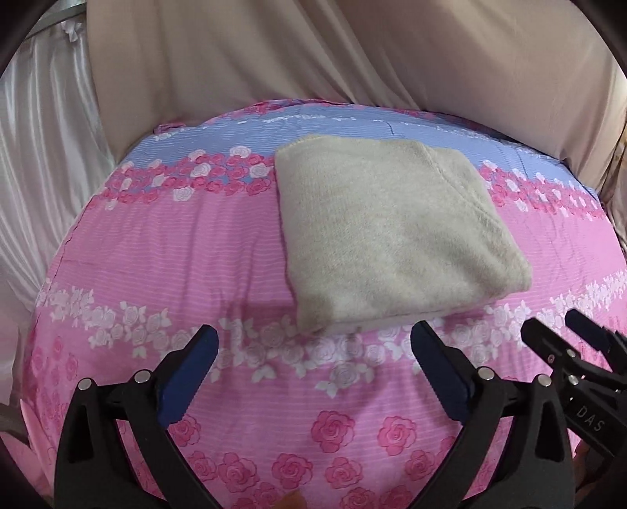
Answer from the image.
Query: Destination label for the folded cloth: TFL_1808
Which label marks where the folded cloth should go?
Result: TFL_1808
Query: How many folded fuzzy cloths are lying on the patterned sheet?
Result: There is one folded fuzzy cloth on the sheet.
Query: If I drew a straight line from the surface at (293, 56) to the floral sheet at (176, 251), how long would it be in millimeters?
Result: 470 mm
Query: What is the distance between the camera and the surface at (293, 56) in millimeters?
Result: 395 mm
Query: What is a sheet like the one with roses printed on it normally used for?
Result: It is normally used to cover a mattress or bed.
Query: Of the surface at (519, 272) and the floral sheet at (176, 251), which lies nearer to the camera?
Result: the surface at (519, 272)
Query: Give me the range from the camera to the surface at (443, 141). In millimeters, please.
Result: 392 mm
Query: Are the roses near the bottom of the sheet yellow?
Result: No, they're dark pink.
